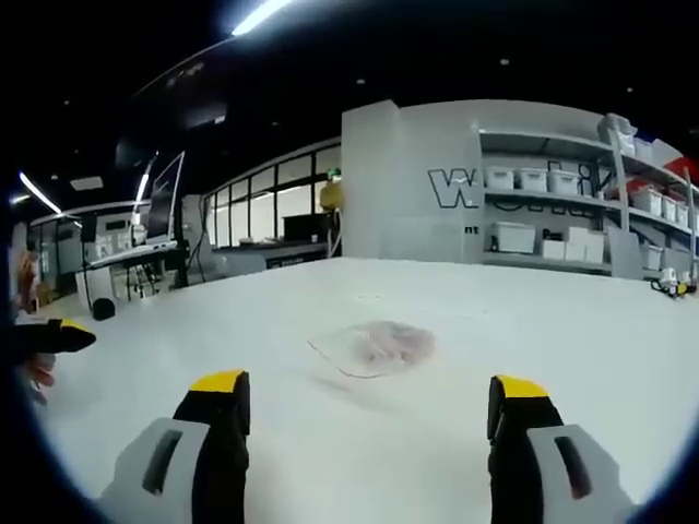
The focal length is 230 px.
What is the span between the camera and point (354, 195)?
9.250ft

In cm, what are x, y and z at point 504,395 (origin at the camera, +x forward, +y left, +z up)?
(7.6, -6.2, -5.4)

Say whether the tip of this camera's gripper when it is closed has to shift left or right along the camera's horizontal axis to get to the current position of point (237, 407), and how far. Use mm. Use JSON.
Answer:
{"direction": "left", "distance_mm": 62}

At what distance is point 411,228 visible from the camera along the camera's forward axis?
2645mm

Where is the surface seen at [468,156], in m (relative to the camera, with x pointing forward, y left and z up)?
(2.228, -1.212, 1.333)

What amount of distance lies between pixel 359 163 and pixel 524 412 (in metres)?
3.011

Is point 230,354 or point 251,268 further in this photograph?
point 251,268

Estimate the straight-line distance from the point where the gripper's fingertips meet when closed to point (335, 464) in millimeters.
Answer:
71

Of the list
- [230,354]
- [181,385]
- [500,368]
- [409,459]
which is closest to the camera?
[409,459]

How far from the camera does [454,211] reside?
2.414 m

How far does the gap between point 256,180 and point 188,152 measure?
186.10 inches

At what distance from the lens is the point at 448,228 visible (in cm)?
246.3

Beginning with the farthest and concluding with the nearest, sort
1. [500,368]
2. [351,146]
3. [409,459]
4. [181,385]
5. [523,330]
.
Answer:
[351,146]
[523,330]
[500,368]
[181,385]
[409,459]

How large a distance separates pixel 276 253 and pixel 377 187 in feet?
4.685

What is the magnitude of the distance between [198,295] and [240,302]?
6.20 inches

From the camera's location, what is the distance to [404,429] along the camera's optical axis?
131 mm

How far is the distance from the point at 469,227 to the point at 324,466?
2610mm

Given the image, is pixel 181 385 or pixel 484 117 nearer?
pixel 181 385

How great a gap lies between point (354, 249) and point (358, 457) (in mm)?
2861

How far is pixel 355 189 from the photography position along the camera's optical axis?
2.798 m

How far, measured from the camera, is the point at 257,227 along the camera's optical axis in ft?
14.931

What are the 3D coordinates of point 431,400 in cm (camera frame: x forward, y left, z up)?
(16.0, -5.6, -10.4)

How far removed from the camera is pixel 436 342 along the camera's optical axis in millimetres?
262

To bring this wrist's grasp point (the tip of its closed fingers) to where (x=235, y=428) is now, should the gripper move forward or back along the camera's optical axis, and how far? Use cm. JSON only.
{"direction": "back", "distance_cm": 6.6}

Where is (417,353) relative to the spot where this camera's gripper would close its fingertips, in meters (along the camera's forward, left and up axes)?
(0.106, -0.048, -0.033)

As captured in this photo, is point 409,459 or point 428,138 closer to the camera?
point 409,459

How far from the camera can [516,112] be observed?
182.2cm
